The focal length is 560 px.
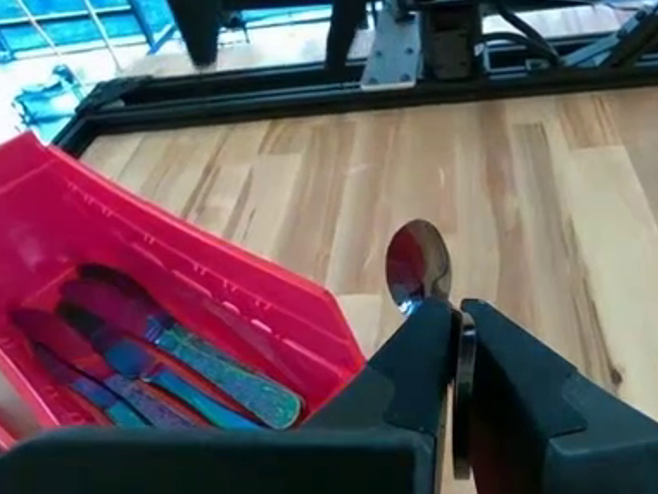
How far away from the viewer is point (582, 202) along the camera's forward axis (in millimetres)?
378

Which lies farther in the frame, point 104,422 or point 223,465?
point 104,422

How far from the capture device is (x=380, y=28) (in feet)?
1.894

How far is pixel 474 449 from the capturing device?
0.290 ft

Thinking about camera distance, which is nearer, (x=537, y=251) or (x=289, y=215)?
(x=537, y=251)

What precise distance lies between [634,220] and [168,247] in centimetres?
29.5

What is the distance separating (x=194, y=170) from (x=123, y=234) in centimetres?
16.1

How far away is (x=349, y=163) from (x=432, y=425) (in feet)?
1.381

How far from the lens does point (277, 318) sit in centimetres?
27.4

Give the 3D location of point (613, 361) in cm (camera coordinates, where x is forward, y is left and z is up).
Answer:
(28.5, -15.3, -6.2)

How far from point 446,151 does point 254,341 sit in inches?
9.22

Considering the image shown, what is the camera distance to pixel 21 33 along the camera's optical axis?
3.347 meters

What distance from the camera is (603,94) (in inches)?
18.65

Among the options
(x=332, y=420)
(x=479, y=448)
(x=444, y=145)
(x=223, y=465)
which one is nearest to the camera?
(x=223, y=465)

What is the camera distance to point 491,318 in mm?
92

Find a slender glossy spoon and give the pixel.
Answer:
[417, 265]

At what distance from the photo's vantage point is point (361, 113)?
52.9cm

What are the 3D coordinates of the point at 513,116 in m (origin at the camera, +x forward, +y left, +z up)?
(0.475, -0.163, 0.115)
